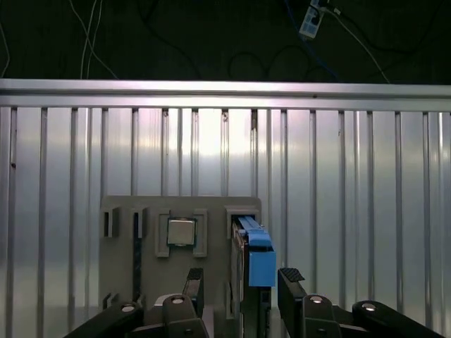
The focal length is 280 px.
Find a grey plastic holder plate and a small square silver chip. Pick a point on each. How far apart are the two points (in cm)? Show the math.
Grey plastic holder plate: pixel (166, 263), depth ≈ 35.8 cm
Small square silver chip: pixel (180, 228), depth ≈ 34.9 cm
Difference across the image ≈ 5.1 cm
Depth difference = 35.8 - 34.9 = 0.9 cm
Distance = √(difference across the image² + depth difference²) = √(5.1² + 0.9²) = 5.2 cm
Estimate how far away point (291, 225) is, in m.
0.376
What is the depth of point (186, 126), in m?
0.376
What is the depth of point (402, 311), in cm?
37.8
